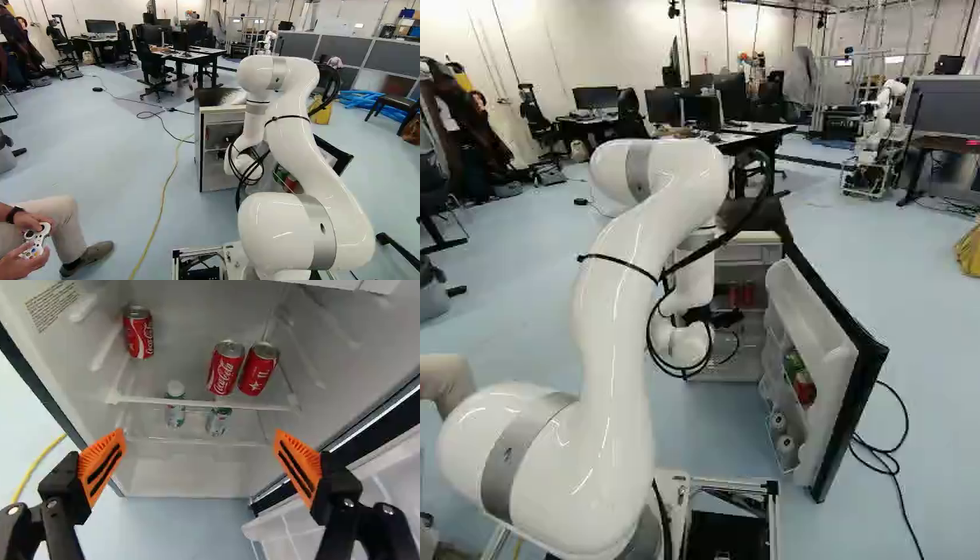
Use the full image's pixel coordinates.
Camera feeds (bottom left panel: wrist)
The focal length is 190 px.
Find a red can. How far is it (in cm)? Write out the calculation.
Position in the image: (224, 368)
Opposite edges: (215, 394), (233, 341)
Apparent span = √((233 − 215)² + (394 − 341)²) = 56 px
Physical span ≈ 11.1 cm
Depth = focal length × physical span ÷ apparent span = 190 × 11.1 ÷ 56 = 37.7 cm
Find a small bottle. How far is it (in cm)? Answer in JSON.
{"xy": [175, 416], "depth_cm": 50.9}
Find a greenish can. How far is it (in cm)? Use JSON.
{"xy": [219, 420], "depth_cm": 48.4}
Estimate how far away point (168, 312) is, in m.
0.512
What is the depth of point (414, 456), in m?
0.171
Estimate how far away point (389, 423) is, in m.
0.239
